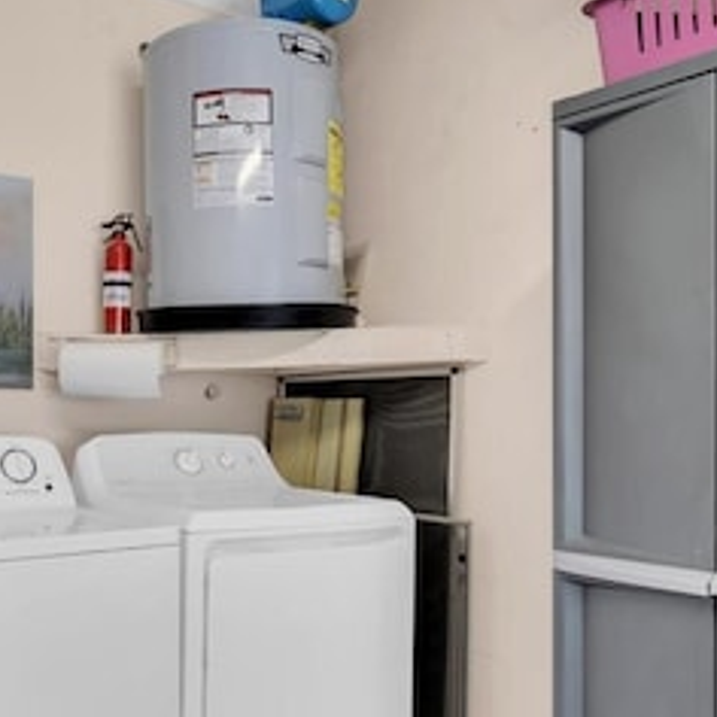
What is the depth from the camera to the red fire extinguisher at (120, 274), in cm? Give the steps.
Opposite edges: (120, 214), (117, 335)
True size across the view ≈ 36.5 cm
Size in the image = √((120 - 117)² + (335 - 214)²) = 121 px
Focal length ≈ 950 px
Depth = focal length · true size / size in the image = 950 · 36.5 / 121 = 286.6 cm
